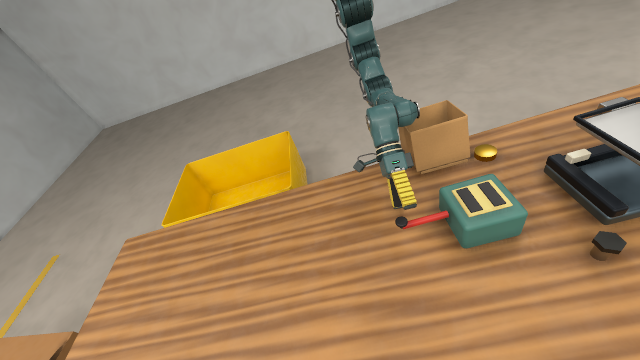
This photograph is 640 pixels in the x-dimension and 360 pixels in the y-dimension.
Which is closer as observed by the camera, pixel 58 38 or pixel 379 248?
pixel 379 248

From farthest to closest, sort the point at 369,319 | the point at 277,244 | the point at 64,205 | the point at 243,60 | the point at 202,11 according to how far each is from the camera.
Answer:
the point at 243,60
the point at 202,11
the point at 64,205
the point at 277,244
the point at 369,319

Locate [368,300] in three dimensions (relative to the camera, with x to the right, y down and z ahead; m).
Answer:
(0.107, 0.265, 0.592)

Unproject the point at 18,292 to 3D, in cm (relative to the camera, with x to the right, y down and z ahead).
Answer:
(-247.9, 92.5, 221.1)

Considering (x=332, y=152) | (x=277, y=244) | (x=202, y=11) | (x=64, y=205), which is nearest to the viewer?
(x=277, y=244)

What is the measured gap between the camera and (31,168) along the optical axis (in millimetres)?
3402

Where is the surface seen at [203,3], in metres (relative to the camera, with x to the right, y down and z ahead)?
(-1.555, -2.356, 3.590)

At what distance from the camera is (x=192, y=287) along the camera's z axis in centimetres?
75.7

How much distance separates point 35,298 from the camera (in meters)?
2.099

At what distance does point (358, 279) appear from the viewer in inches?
24.89

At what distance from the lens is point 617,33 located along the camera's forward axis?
227.0 cm

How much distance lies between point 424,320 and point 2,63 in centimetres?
544.5

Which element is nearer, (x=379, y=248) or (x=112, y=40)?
(x=379, y=248)

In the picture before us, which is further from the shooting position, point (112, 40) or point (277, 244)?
point (112, 40)

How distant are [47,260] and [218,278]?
2750 mm

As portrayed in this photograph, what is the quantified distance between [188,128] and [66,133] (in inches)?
80.88

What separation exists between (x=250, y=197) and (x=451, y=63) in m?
2.376

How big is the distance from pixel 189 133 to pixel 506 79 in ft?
11.310

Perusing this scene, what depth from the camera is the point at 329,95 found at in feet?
9.914

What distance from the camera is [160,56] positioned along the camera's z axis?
395.8cm

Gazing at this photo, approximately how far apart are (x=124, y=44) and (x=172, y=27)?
75.0 centimetres

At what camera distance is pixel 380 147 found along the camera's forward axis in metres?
0.662

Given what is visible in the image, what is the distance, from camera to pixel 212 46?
394.6 centimetres
